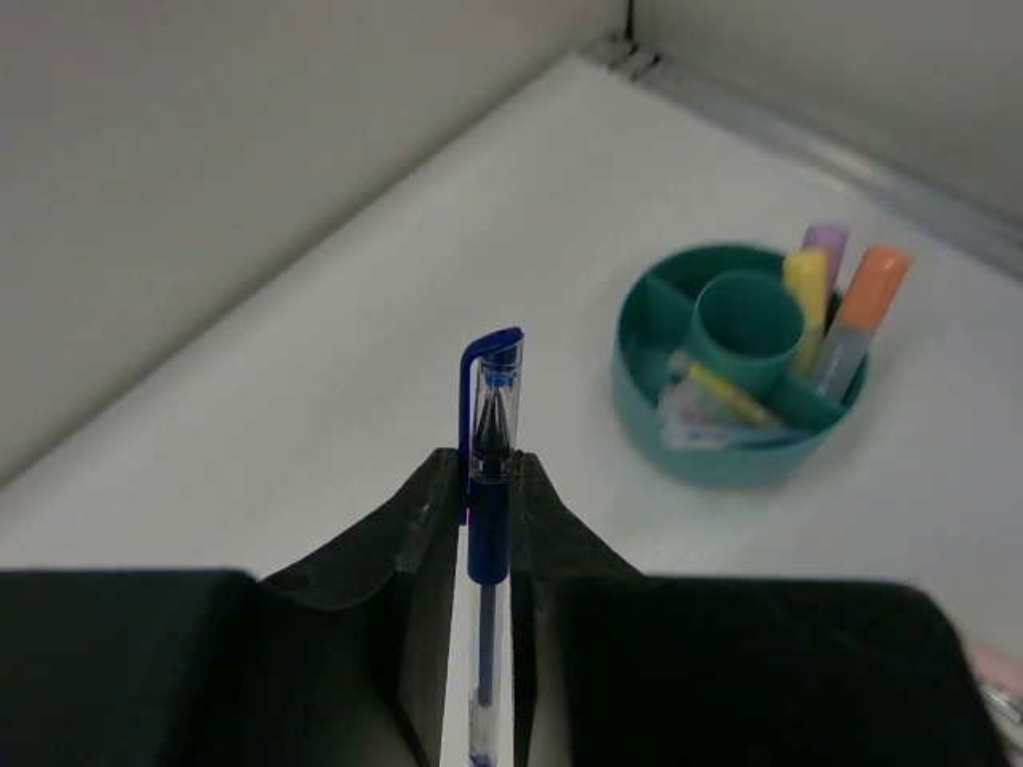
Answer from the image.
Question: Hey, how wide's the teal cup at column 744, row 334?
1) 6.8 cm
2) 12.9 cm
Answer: 1)

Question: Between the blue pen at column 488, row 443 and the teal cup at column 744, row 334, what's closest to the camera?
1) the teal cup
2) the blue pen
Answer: 2)

